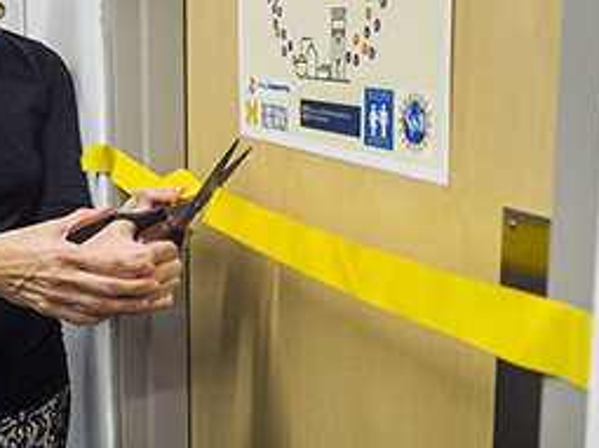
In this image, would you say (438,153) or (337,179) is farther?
(337,179)

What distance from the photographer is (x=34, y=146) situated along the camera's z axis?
1.33 m

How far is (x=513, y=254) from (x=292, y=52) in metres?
0.42

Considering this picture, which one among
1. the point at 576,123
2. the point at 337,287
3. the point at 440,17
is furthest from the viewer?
the point at 337,287

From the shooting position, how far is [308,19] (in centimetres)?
95

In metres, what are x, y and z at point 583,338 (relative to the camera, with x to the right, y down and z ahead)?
(0.18, 0.07, 0.58)

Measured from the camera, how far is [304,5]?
95cm

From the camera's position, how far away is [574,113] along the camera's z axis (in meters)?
0.55

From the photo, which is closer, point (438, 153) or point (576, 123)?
point (576, 123)

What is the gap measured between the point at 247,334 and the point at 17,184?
0.39 metres

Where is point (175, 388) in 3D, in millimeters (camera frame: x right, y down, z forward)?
(-187, 246, 1380)

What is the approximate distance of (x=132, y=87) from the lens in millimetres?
1305

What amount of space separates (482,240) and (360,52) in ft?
0.81

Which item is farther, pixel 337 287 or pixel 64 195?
pixel 64 195

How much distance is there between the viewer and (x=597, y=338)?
1.78 feet

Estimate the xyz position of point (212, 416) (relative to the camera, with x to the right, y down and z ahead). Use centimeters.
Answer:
(-13, 28, 133)

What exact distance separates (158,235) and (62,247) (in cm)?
15

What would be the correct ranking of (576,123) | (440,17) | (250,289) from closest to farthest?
(576,123)
(440,17)
(250,289)

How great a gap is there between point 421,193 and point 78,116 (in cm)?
87

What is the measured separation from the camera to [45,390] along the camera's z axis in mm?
1373

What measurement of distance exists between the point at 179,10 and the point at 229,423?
59 centimetres

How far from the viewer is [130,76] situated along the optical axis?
4.27 ft

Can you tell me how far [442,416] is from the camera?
82 centimetres
